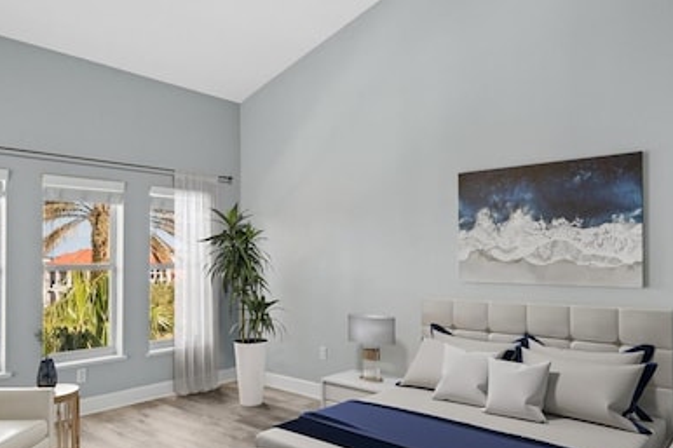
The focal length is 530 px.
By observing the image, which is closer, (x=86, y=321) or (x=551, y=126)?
(x=551, y=126)

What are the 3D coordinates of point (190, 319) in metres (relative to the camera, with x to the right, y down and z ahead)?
(-1.56, 1.04, 5.71)

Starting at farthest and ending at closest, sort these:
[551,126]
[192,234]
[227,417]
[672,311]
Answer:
[192,234] → [227,417] → [551,126] → [672,311]

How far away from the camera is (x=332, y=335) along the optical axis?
5.35m

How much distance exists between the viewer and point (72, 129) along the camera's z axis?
200 inches

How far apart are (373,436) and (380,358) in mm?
2084

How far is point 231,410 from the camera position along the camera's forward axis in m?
5.08

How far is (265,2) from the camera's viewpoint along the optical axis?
4801mm

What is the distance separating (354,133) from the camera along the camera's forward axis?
5261 millimetres

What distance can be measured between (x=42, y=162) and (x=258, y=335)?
2.63 metres

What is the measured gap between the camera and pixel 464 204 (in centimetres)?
437

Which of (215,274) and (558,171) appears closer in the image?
(558,171)

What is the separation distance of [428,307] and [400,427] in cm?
162

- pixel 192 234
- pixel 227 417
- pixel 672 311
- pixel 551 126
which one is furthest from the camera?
pixel 192 234

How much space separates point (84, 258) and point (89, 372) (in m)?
1.09

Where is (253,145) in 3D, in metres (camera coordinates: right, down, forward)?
(-0.95, -0.89, 6.28)

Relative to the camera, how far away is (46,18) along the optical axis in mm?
4524

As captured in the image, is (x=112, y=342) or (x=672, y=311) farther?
(x=112, y=342)

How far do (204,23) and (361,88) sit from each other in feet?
5.02

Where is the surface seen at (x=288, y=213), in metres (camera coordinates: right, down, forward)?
(-0.52, -0.10, 5.87)

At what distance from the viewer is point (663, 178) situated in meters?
3.46

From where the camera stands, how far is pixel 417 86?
15.7 feet

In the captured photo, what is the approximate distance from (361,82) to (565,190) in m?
2.27
